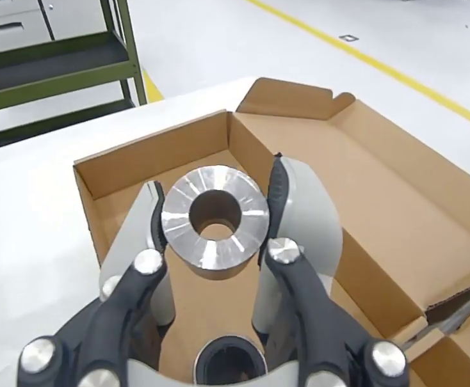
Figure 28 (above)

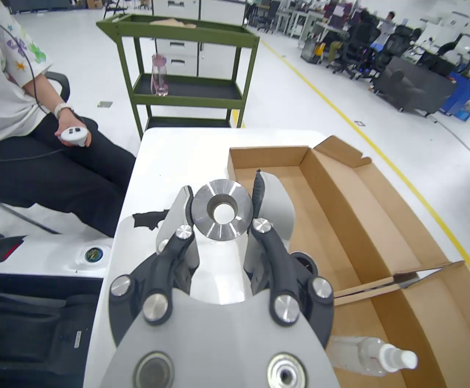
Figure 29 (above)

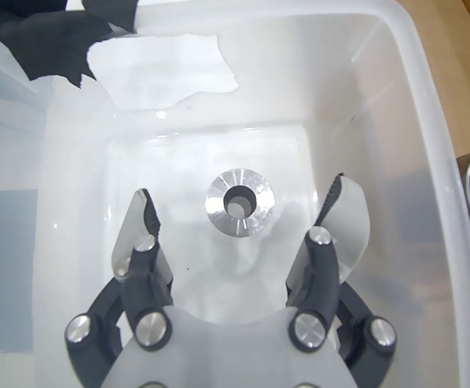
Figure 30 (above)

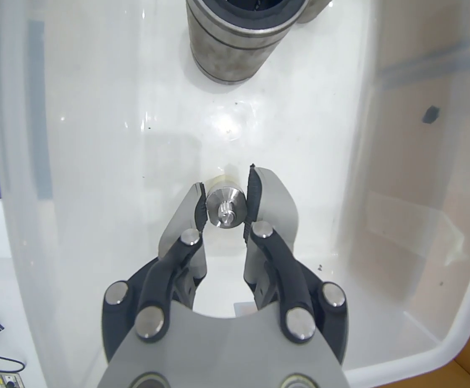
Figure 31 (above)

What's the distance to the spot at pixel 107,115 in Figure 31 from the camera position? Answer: 0.13 metres.
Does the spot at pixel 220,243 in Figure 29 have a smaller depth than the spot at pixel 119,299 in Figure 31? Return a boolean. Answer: False
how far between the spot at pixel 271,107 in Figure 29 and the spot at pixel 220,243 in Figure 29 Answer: 1.99 metres.
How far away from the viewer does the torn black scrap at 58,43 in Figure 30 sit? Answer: 0.09 metres.
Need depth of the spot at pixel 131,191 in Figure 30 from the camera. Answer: 0.17 metres.
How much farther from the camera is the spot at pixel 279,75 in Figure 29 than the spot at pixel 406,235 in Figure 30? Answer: 2.68 metres.
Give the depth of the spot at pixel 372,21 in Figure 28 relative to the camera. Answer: 2.42 metres.
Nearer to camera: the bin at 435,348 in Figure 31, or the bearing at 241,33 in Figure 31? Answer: The bearing.
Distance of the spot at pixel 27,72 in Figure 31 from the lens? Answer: 0.12 metres.
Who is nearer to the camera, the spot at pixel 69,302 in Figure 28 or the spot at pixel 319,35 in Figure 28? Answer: The spot at pixel 69,302 in Figure 28.
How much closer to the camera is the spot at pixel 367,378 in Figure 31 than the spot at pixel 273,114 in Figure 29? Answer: 1.79 metres.
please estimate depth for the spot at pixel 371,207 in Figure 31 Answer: 0.15 metres.
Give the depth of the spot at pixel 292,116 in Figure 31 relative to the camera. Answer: 0.15 metres.
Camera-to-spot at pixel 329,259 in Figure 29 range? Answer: 0.32 metres.
